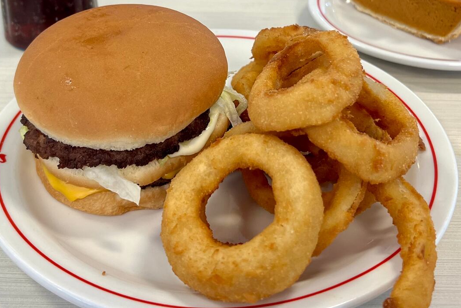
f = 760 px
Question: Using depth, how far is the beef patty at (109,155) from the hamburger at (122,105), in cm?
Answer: 2.8 cm

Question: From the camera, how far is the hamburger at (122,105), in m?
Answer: 0.365 m

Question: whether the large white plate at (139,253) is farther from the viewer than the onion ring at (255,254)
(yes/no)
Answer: yes

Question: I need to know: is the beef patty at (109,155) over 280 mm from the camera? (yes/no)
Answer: yes

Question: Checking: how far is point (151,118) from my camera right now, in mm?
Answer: 367 mm

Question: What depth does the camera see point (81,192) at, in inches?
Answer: 15.2 in

